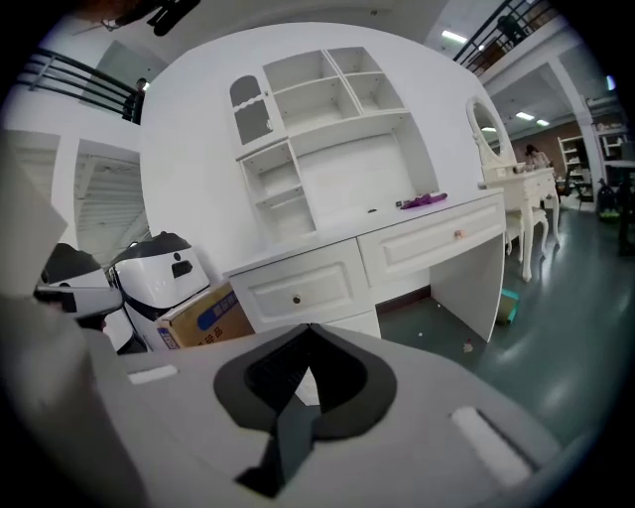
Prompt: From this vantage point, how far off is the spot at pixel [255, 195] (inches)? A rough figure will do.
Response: Estimated at 29 inches.

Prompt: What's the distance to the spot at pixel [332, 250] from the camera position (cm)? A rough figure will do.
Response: Depth: 37 centimeters.

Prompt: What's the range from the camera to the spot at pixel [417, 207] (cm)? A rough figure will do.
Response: Estimated at 44 centimeters.

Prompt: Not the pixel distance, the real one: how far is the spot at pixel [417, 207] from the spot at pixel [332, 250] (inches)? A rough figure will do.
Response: About 13 inches, straight-line.

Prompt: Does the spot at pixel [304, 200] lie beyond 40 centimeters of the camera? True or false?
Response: True

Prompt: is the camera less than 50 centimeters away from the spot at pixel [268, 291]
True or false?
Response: True

